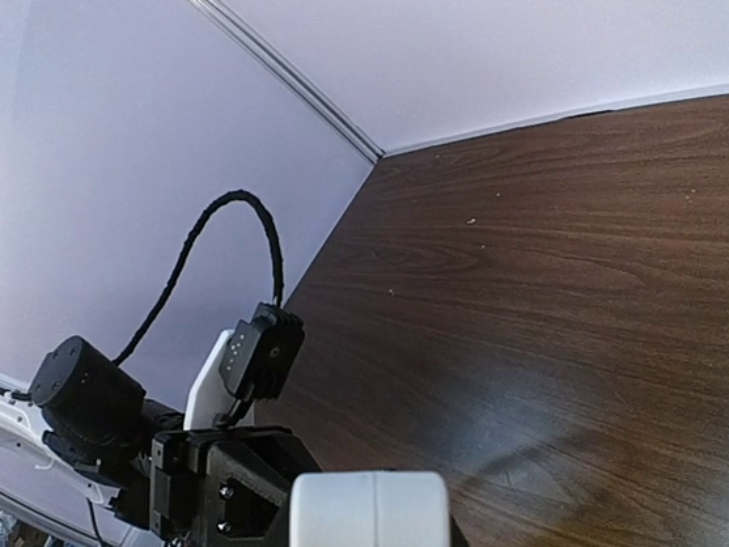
<question>Measure how much further back the surface at (285, 113) is relative to the surface at (682, 156). In m, please. Number only.</question>
<answer>0.496</answer>
<question>Estimate the true distance between the surface at (707, 271) and the surface at (285, 113). In m, please. Number only.</question>
<answer>0.784</answer>
<question>What's the distance to the surface at (402, 17) from the camera position, in m? Number only.</question>
<answer>0.570</answer>
<question>the depth at the surface at (272, 474), in m? Number only.</question>
<answer>0.206</answer>
